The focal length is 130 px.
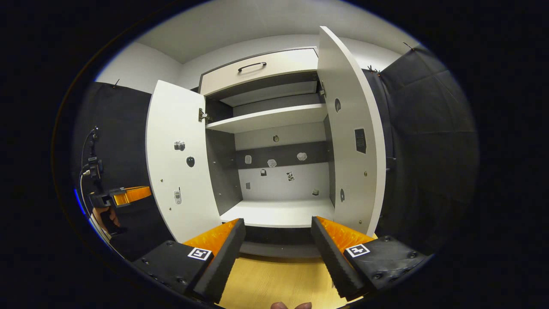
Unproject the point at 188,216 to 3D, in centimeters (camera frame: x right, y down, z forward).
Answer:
(-23.0, 15.4, 25.4)

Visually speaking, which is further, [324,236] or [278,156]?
[278,156]

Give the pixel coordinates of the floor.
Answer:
[275,283]

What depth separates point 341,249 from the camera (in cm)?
6.6

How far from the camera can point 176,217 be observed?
8.51 inches

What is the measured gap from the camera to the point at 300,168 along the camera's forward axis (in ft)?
1.65

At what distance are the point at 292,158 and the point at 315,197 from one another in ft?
0.68

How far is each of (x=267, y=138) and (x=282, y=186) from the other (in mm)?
227

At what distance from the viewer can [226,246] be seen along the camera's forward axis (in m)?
0.08

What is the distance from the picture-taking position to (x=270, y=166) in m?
0.52

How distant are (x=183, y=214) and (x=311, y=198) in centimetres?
46.3

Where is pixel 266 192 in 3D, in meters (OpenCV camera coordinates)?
(-0.033, 0.132, 0.537)

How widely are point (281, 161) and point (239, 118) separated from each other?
25.1cm

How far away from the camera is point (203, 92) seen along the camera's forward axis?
300 millimetres

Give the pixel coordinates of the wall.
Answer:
[141,68]

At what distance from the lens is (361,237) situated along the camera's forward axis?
0.234ft

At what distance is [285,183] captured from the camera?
521 millimetres
